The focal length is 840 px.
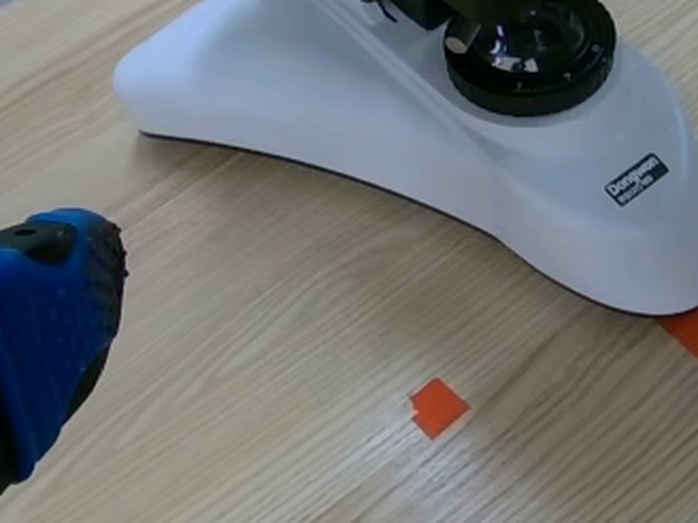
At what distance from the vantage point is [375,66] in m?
0.345

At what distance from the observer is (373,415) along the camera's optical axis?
0.333 meters

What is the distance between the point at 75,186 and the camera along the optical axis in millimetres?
436

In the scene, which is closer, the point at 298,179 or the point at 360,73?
the point at 360,73

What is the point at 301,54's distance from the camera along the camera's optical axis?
364 mm

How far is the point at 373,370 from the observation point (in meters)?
0.344

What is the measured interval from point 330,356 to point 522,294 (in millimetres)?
84

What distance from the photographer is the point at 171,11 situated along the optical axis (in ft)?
1.641

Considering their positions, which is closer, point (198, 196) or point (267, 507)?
point (267, 507)

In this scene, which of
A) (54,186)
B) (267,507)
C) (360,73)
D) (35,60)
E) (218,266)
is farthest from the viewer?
(35,60)

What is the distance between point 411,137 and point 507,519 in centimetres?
15.1

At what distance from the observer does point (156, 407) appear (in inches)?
13.99

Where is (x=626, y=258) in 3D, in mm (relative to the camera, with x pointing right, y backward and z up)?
(102, -303, 1)

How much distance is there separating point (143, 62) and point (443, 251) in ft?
0.557

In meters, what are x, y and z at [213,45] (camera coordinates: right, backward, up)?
(-0.061, -0.385, 0.099)

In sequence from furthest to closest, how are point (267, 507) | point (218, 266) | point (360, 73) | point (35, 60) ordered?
point (35, 60) → point (218, 266) → point (360, 73) → point (267, 507)

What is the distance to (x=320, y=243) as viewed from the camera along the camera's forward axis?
1.262 feet

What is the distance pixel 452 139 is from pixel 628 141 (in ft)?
0.217

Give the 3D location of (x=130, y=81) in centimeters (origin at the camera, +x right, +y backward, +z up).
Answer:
(-10.4, -40.5, 8.6)

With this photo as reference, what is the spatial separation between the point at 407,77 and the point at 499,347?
114 millimetres

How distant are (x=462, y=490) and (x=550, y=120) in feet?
0.462

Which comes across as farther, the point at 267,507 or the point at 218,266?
the point at 218,266

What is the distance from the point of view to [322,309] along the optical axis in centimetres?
36.6
